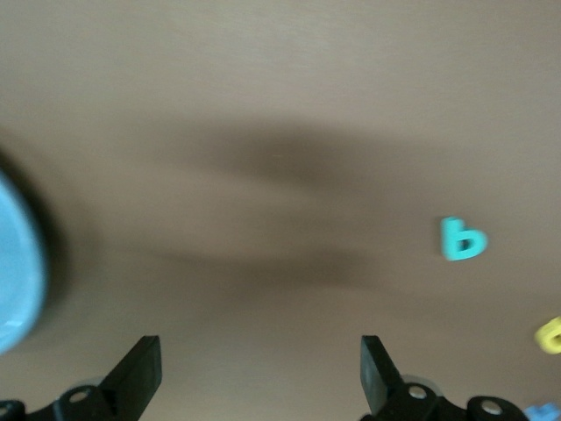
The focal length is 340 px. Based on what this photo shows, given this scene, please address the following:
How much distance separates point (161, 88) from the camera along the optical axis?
21.5 centimetres

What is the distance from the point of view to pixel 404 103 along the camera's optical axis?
0.21m

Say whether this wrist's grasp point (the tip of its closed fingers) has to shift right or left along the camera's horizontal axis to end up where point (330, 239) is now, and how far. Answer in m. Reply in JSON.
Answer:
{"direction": "right", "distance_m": 0.044}

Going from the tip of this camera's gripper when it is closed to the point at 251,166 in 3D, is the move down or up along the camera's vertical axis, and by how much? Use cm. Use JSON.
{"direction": "up", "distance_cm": 9.5}

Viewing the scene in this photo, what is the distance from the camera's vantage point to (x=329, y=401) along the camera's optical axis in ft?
0.98

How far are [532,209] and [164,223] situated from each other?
0.856ft

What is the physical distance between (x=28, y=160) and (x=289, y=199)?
182 mm

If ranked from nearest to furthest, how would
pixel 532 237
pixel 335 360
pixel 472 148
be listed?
pixel 472 148 < pixel 532 237 < pixel 335 360

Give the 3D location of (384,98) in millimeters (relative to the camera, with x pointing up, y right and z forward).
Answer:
(73, 64, 213)

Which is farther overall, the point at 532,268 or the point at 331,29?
the point at 532,268

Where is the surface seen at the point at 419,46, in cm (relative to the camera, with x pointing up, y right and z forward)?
(10.1, 8.2, 20.3)

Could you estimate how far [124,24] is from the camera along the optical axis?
0.665 feet

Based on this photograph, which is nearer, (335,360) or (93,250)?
(93,250)

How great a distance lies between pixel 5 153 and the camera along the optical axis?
0.23 metres

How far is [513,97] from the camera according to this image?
0.692ft

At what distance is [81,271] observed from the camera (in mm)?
261

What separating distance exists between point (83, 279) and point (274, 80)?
0.21 metres

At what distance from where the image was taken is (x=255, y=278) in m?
0.26

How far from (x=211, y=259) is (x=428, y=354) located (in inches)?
7.65

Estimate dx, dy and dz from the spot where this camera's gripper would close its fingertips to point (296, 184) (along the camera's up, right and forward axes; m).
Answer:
(0.083, 0.020, 0.069)

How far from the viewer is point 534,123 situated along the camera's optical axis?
0.708ft

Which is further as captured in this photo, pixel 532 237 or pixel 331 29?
pixel 532 237

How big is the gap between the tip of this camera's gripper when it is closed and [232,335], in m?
0.12

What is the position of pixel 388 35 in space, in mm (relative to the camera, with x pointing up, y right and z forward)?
(107, 63, 201)

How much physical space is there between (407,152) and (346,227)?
0.07 m

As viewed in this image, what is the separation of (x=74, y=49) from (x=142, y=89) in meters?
0.05

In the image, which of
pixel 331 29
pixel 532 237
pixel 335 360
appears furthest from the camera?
pixel 335 360
